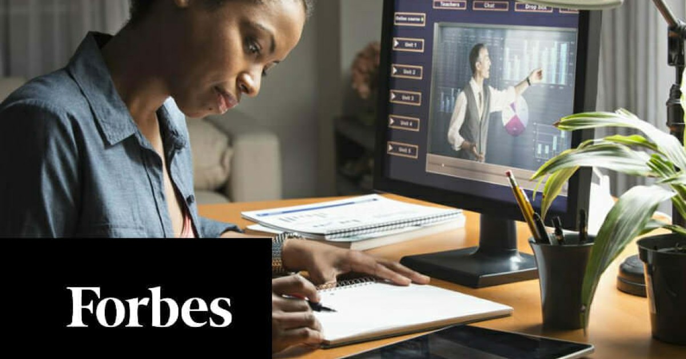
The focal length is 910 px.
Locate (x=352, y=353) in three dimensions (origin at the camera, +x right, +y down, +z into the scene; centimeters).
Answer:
(1, 19, 97)

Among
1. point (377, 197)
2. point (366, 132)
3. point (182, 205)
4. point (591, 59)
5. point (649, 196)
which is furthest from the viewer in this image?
point (366, 132)

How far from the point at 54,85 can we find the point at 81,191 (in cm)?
14

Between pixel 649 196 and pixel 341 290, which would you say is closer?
pixel 649 196

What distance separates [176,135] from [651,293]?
2.28 feet

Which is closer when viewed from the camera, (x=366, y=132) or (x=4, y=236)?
(x=4, y=236)

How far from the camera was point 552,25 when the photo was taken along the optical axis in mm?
1190

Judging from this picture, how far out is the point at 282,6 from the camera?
3.66ft

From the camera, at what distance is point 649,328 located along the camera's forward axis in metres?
1.04

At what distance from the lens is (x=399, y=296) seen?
45.9 inches

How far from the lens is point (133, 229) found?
1114 mm

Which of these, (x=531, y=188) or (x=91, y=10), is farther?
(x=91, y=10)

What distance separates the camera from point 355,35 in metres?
4.04

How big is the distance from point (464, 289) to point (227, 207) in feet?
2.29

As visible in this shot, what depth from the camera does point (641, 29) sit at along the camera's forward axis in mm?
2316

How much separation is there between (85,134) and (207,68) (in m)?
0.17

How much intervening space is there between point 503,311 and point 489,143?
28cm

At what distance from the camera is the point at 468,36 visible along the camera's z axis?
4.30 ft

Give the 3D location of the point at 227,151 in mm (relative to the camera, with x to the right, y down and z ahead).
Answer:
(-433, -104, 3385)

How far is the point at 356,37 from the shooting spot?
4.04m

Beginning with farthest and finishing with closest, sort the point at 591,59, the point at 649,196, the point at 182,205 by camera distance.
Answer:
the point at 182,205 > the point at 591,59 > the point at 649,196

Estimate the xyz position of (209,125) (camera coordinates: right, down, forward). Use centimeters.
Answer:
(-52, -21, 353)

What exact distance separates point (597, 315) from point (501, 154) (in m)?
0.28
